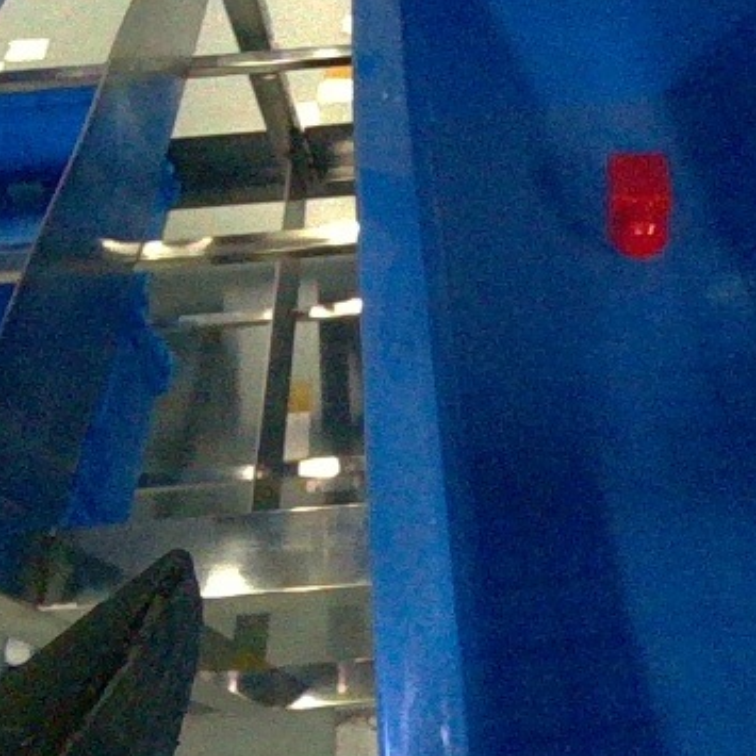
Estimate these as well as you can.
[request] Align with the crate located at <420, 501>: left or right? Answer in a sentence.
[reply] Relative to the end effector, the crate located at <420, 501> falls on the left.
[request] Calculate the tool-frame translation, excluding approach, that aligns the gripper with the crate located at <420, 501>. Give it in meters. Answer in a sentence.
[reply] To line the gripper up with the crate located at <420, 501> in its own frame, it should move 0.02 m left and 0.05 m down.
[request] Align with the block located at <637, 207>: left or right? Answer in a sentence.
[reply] Relative to the end effector, the block located at <637, 207> falls on the right.
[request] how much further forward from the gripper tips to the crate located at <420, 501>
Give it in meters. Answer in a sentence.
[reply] Projected onto the approach axis, the distance from the fingertips to the crate located at <420, 501> comes to 0.08 m.
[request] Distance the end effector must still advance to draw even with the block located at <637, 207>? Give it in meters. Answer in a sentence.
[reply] Along where the gripper points, the separation between its tips and the block located at <637, 207> is 0.37 m.
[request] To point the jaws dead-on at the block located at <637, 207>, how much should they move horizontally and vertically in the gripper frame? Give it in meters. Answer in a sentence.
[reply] To line the gripper up with the block located at <637, 207> in its own frame, it should move 0.07 m right and 0.07 m down.
